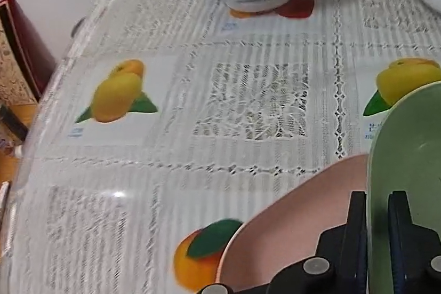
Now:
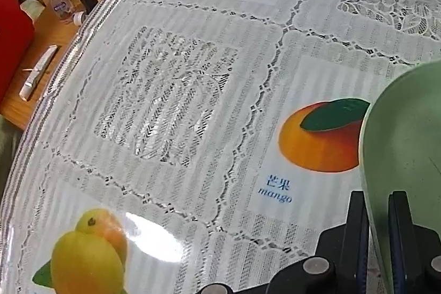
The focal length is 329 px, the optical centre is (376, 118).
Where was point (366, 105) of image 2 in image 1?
[235, 224]
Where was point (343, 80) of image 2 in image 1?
[212, 205]
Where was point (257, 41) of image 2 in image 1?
[139, 182]
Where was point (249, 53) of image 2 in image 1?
[135, 195]
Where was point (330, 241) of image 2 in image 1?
on the gripper
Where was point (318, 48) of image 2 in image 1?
[186, 179]
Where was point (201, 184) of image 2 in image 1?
out of view
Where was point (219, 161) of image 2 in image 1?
out of view
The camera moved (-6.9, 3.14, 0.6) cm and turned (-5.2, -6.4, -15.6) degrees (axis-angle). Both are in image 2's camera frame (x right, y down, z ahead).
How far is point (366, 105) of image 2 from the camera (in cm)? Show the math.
Same point in image 1: (235, 224)
Lens distortion: too large to triangulate
Depth: about 18.0 cm
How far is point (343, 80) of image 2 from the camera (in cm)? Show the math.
Same point in image 1: (212, 205)
Lens distortion: too large to triangulate
Depth: about 18.4 cm
